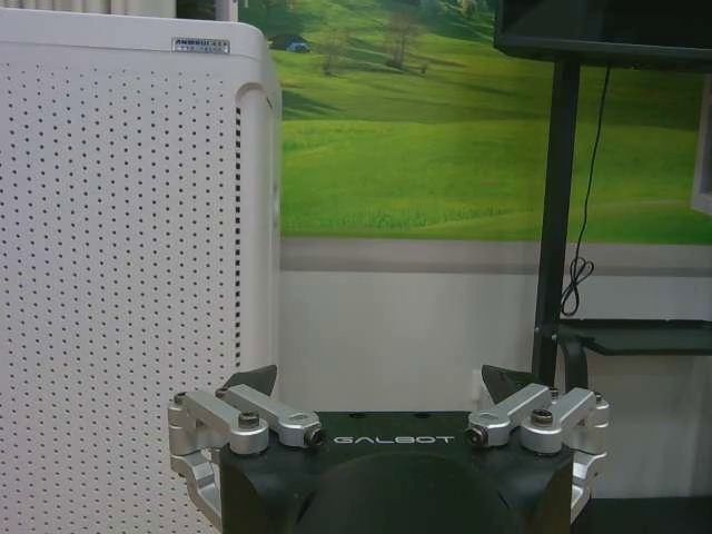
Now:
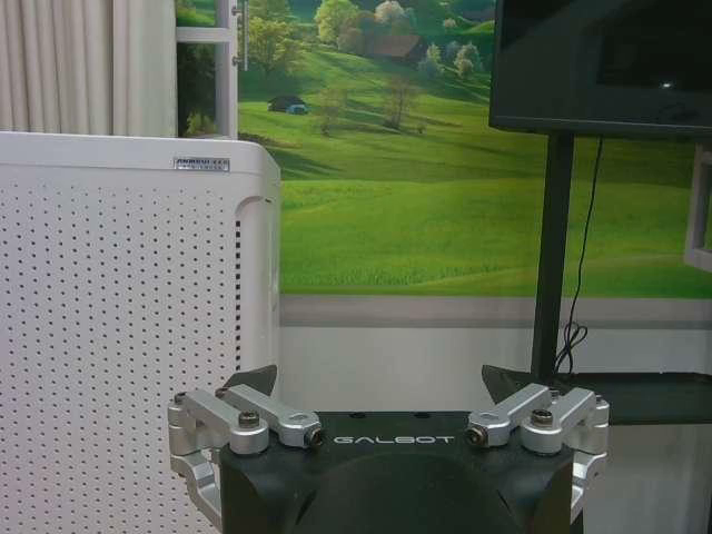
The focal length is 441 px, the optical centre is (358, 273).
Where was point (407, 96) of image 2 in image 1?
[410, 34]
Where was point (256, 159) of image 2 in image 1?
[256, 43]
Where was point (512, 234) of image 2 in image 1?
[516, 177]
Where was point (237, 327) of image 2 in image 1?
[237, 220]
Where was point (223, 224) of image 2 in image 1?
[223, 110]
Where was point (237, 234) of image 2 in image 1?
[237, 122]
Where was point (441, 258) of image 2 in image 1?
[444, 201]
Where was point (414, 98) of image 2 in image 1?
[417, 37]
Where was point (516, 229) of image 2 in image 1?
[520, 172]
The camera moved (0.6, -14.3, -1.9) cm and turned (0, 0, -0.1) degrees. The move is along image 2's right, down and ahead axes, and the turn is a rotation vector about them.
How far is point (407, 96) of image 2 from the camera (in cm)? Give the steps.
In image 1: (410, 34)
Lens distortion: small
With the camera's turn undone = (410, 34) rotated by (0, 0, 0.1) degrees = (410, 34)
Disparity in y = 34 - 96 = -62 px
Pixels from centre = 34 - 273 = -239 px
Depth = (focal length * move down - pixels from centre * move ahead) / disparity = (441 * (-14.3) - (-239) * (-1.9)) / (-62) = (-6306.3 - 454.1) / (-62) = -6760.4 / (-62) = 109.0 cm
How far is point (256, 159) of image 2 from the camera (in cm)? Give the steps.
In image 1: (256, 43)
Lens distortion: small
With the camera's turn undone = (256, 43) rotated by (0, 0, 0.1) degrees = (256, 43)
Disparity in y = 43 - 159 = -116 px
Pixels from centre = 43 - 273 = -230 px
Depth = (focal length * move down - pixels from centre * move ahead) / disparity = (441 * (-14.3) - (-230) * (-1.9)) / (-116) = (-6306.3 - 437) / (-116) = -6743.3 / (-116) = 58.1 cm
